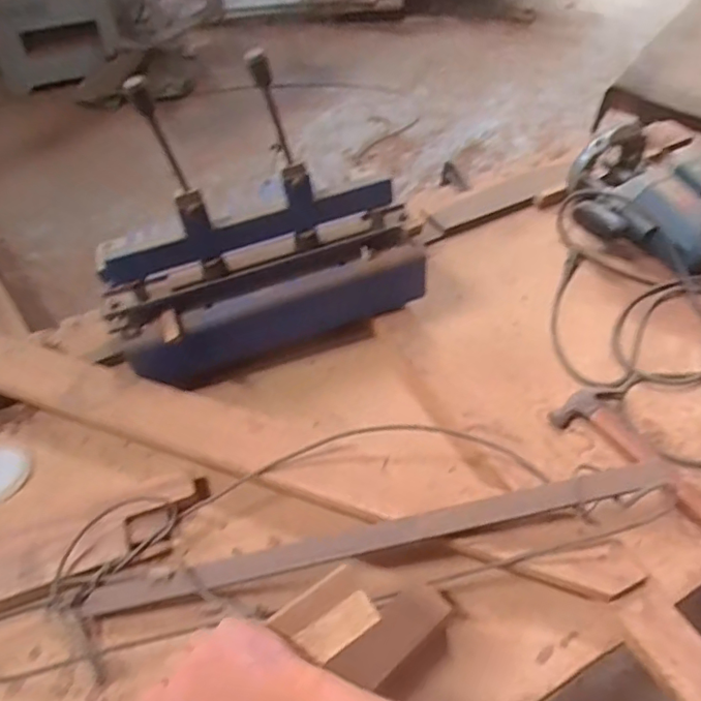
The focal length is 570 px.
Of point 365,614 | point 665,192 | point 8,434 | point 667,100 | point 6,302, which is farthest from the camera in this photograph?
point 6,302

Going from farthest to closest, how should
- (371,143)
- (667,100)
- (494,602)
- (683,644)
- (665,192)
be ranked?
(371,143)
(667,100)
(665,192)
(494,602)
(683,644)

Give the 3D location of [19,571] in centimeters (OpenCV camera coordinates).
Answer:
(-35.5, 23.6, 61.5)

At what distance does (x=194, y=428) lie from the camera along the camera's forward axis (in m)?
0.733

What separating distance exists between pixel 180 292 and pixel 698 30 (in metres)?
1.643

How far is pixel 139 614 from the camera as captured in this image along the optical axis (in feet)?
2.032

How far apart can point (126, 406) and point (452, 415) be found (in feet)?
1.410

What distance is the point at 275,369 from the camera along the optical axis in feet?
2.765

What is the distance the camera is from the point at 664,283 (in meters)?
0.922

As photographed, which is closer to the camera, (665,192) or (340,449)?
(340,449)

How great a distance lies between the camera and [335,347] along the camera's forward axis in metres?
0.871

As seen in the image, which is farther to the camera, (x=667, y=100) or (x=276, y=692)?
(x=667, y=100)

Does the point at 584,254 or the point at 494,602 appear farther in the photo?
the point at 584,254

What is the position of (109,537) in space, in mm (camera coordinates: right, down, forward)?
(-272, 210, 647)

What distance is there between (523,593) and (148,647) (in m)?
0.401

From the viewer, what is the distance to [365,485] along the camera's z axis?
651 mm

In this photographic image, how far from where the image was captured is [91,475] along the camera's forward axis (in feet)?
2.473

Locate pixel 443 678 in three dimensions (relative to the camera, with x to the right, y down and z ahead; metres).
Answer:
(0.091, 0.323, 0.566)

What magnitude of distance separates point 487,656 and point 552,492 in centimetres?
17.9

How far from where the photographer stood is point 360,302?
2.730 ft

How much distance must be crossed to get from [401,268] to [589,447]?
13.51 inches

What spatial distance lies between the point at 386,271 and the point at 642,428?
0.402m

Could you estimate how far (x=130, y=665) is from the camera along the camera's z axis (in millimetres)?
580
